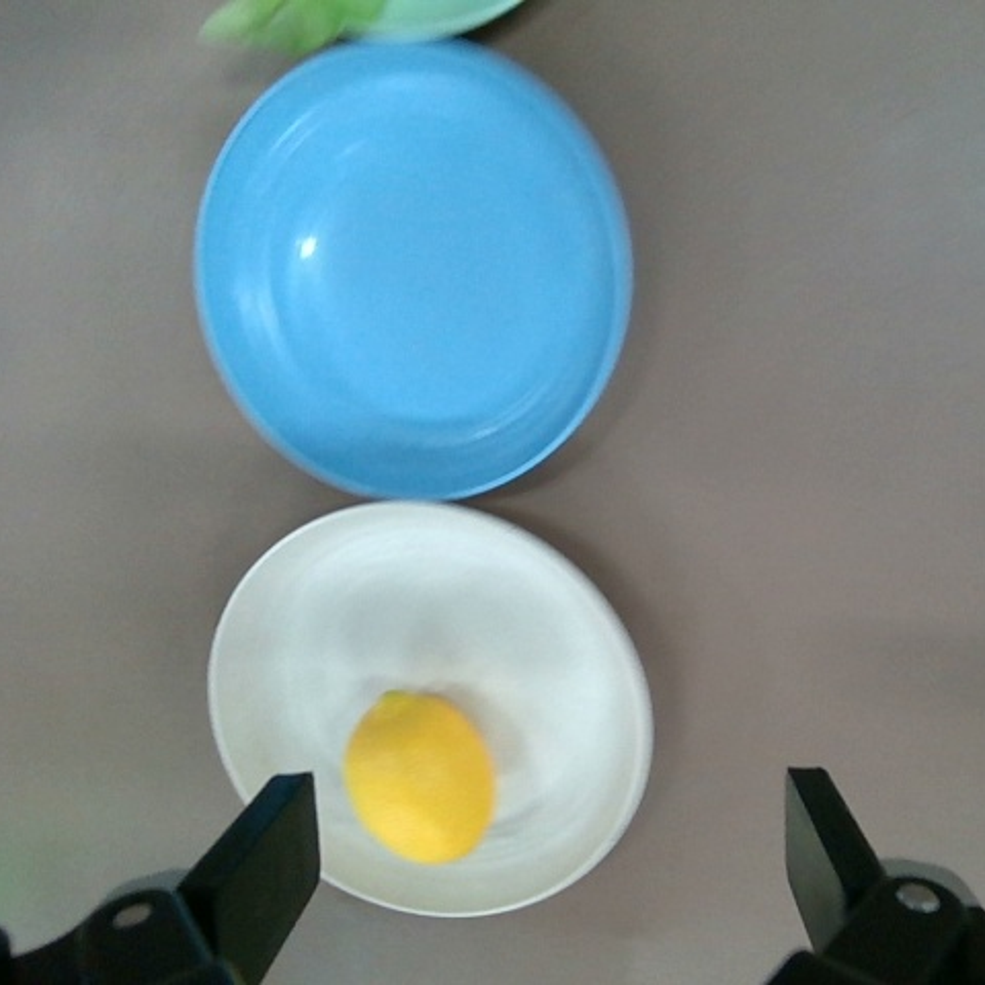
With a reach of 11 cm from the fingertips, would the gripper be unable to touch the plate at (559, 635) without moving the arm?
=> Yes.
As pictured, are the gripper fingers to the left or the right of the lemon?
=> Right.
